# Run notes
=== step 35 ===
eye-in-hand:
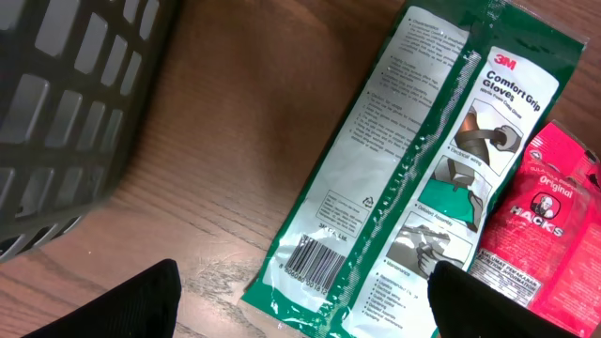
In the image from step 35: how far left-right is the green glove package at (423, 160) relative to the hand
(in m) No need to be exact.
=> right: 0.09 m
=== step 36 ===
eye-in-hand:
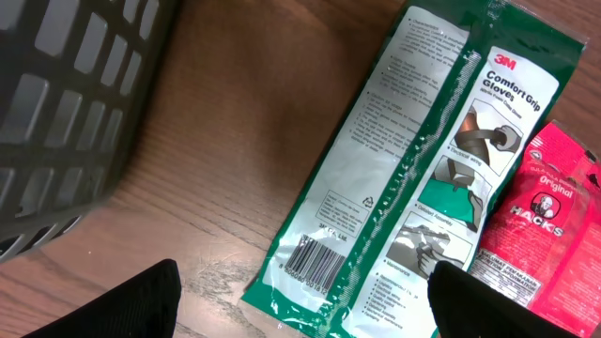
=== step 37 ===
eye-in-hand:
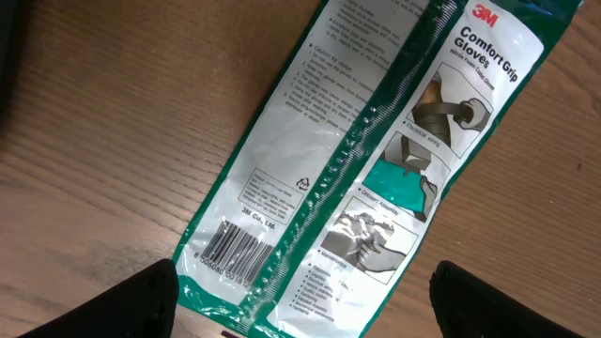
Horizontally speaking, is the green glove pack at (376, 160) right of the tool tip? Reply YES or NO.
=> YES
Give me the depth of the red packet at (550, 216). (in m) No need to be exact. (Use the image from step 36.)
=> approx. 0.21 m
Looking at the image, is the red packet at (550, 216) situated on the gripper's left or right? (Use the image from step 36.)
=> right
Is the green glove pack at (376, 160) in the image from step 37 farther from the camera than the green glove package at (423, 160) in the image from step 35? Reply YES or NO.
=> NO
